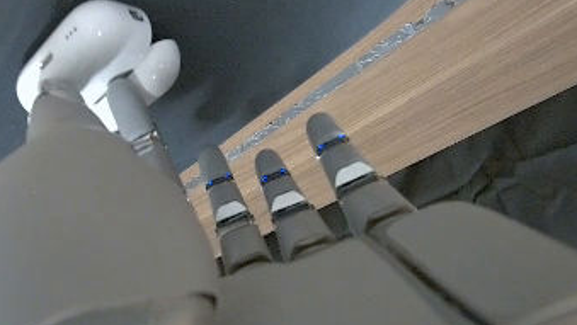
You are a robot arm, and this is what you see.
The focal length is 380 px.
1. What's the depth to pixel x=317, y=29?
Roughly 19.3 cm
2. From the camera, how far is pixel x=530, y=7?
Roughly 37.2 cm
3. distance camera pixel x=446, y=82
Roughly 43.1 cm
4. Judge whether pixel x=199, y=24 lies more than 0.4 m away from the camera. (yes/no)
No
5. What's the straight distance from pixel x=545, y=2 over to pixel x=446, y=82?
Roughly 8.6 cm
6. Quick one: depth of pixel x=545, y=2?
Roughly 37.4 cm
